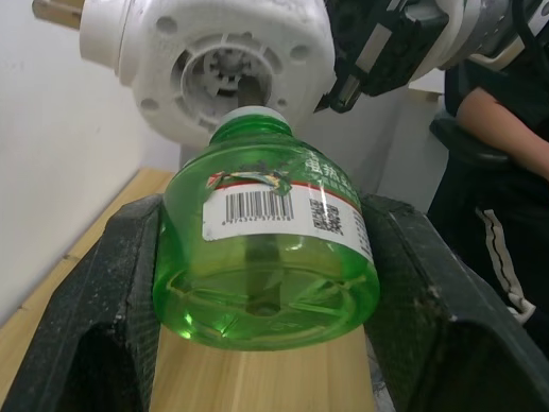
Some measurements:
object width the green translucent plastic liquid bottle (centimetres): 3.6
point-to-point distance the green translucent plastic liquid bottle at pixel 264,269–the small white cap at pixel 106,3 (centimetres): 7.9
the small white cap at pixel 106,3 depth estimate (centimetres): 10.6
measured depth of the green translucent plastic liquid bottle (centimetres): 6.4
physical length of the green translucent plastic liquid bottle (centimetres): 5.2
